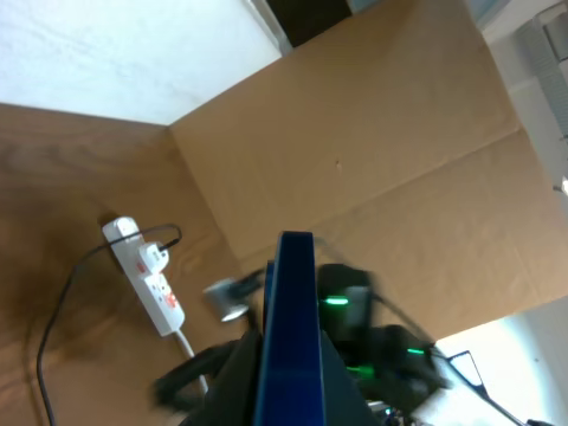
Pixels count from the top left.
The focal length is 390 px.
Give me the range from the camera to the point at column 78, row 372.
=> Its depth is about 0.465 m.
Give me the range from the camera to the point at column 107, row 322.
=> Its depth is about 0.543 m.
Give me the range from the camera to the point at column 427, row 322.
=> Its depth is about 0.959 m.
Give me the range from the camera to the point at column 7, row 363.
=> Its depth is about 0.396 m.
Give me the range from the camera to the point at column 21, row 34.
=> Its depth is about 0.434 m.
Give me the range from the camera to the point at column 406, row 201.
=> Its depth is about 0.922 m.
